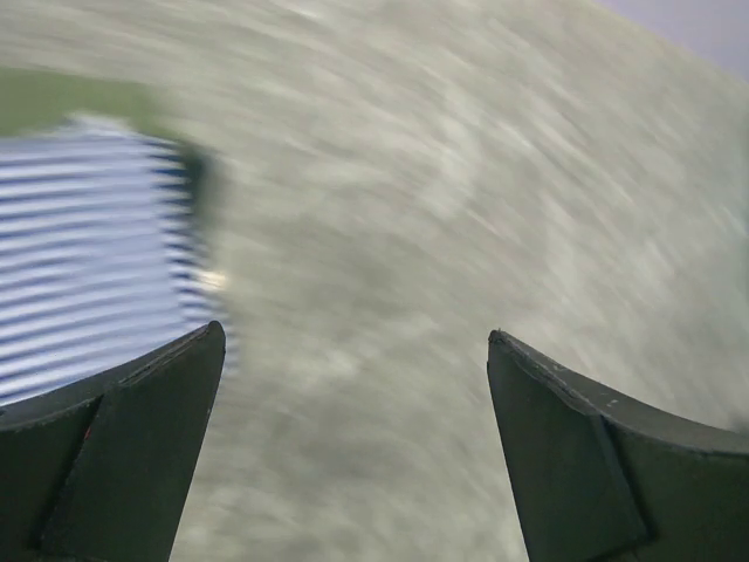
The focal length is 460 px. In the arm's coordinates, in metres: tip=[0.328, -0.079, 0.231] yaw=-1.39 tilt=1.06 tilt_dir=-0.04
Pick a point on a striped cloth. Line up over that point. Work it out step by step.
Striped cloth: at (102, 254)
Where the gripper would land: (261, 343)
Error right in the picture ≈ -0.112 m
Error up in the picture ≈ 0.059 m
Picture right, in the arm's axes = (cos(yaw), sin(yaw)) = (cos(-1.39), sin(-1.39)) = (0.180, -0.984)
Picture up, in the arm's axes = (-sin(yaw), cos(yaw)) = (0.984, 0.180)
Move = error right × picture right + error up × picture up = -0.112 × (0.180, -0.984) + 0.059 × (0.984, 0.180) = (0.038, 0.121) m
Target = tip + move = (0.328, -0.079) + (0.038, 0.121) = (0.366, 0.042) m
Length of the move = √(0.038² + 0.121²) = 0.127 m
Lined up before the move (within 0.02 m)? 0.127 ≥ 0.02, so no
